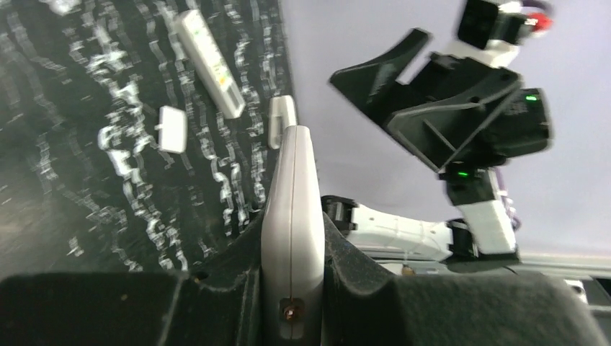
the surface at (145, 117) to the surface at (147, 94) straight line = 26 millimetres
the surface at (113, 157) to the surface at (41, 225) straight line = 81 millimetres
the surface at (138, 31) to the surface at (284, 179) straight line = 304 millimetres
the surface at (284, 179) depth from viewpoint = 106 millimetres
